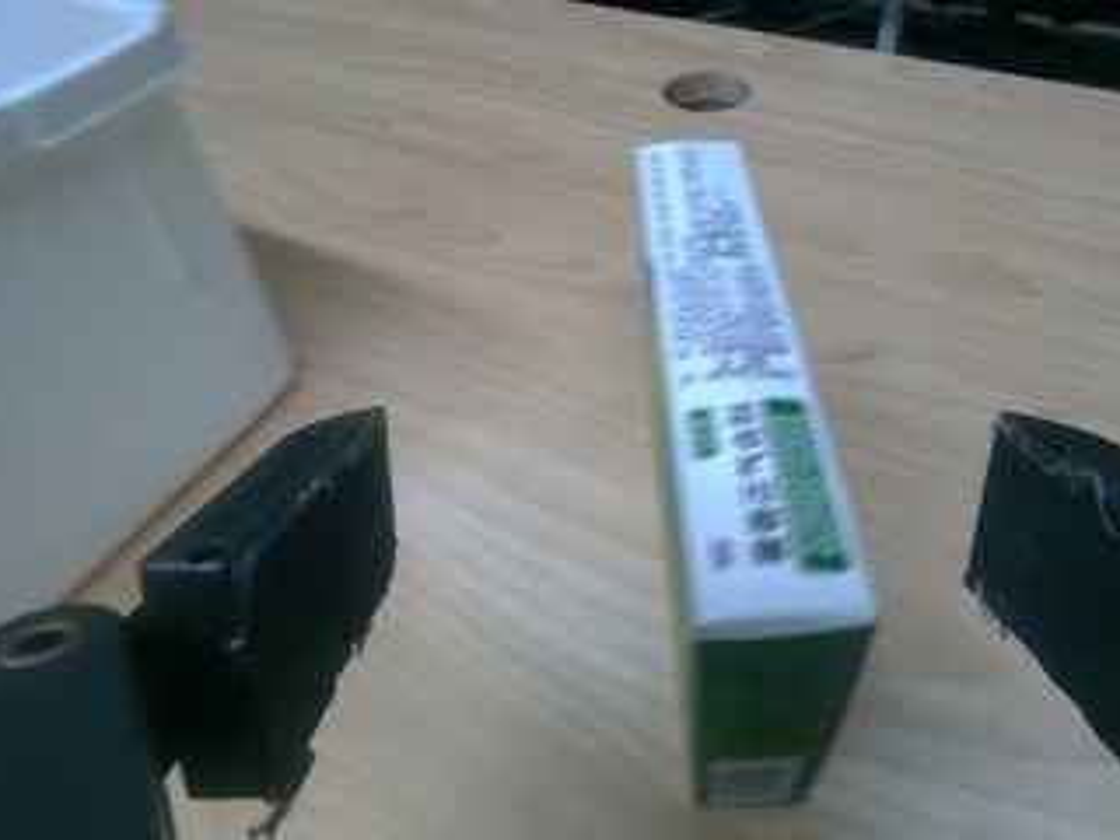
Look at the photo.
Query: Measured side to side, is the box @ <775, 593> larger than 10 millimetres?
A) Yes
B) No
Result: A
Query: wondering how long the box @ <775, 593> is
A) 51 millimetres
B) 91 millimetres
C) 160 millimetres
Result: C
